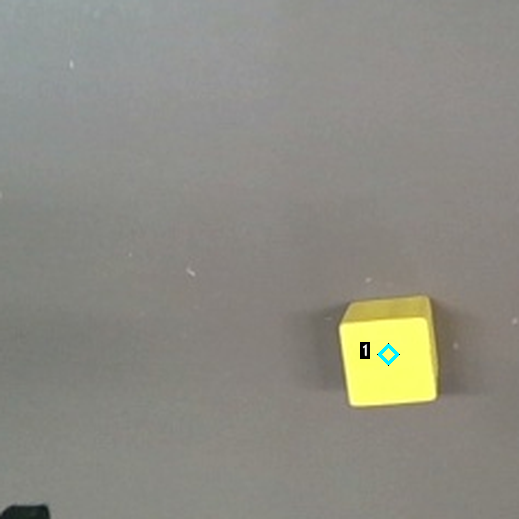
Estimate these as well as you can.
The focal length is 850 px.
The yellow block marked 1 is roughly 0.052 metres across.
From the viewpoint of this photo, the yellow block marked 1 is 0.469 metres away.
